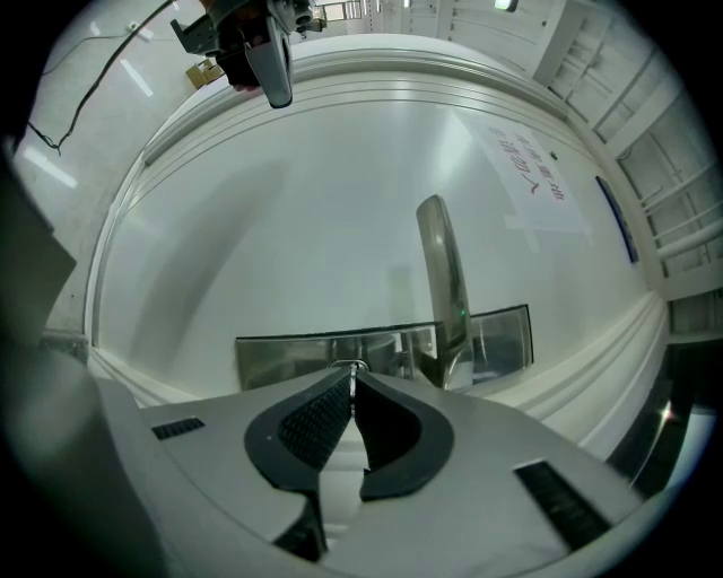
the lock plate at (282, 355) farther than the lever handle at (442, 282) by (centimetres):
5.2
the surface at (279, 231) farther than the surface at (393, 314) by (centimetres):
2.6
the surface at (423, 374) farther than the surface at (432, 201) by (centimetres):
2.9
